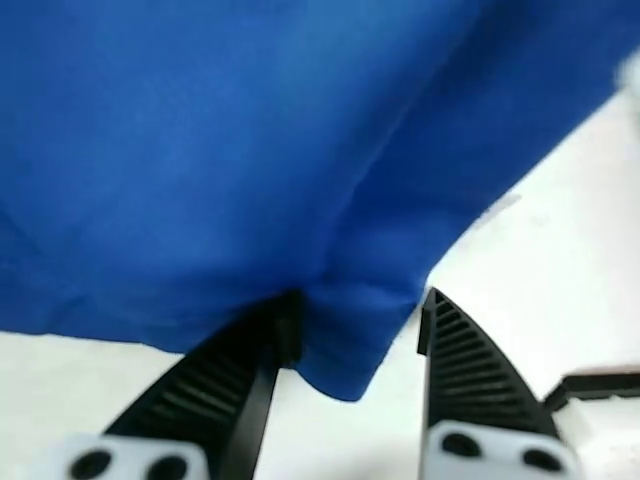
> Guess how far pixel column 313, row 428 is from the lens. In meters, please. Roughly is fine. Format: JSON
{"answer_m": 0.14}
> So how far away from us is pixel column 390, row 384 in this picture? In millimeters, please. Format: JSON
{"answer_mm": 137}
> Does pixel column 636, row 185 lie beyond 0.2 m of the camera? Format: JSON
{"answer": false}
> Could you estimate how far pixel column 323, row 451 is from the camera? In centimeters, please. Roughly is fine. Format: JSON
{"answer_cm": 15}
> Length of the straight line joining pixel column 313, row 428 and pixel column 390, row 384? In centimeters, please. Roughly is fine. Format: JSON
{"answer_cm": 3}
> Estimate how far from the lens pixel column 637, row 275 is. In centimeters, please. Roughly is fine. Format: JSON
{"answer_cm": 13}
